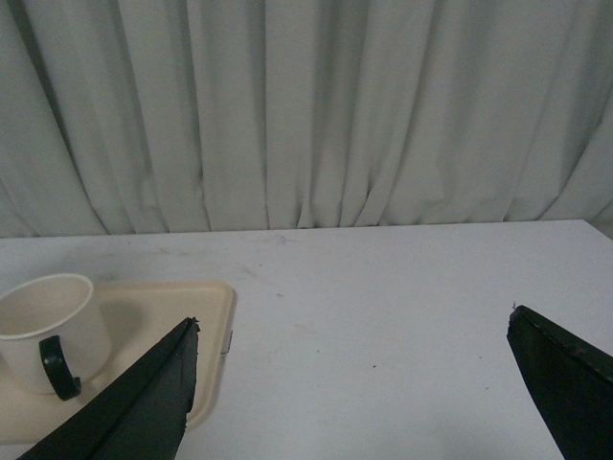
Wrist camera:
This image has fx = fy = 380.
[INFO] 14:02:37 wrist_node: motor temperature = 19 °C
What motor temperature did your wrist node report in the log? The log reports a motor temperature of 19 °C.
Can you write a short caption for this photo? A cup with a black handle rests on a beige tray atop a white table.
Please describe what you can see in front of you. I see a white table with a pale cup sitting on a beige tray at the left, grey curtains hanging behind, and dark gripper fingers at the lower edges.
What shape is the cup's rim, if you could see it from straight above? The rim of the cup is round.
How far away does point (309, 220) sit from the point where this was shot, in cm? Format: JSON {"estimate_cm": 65.2}
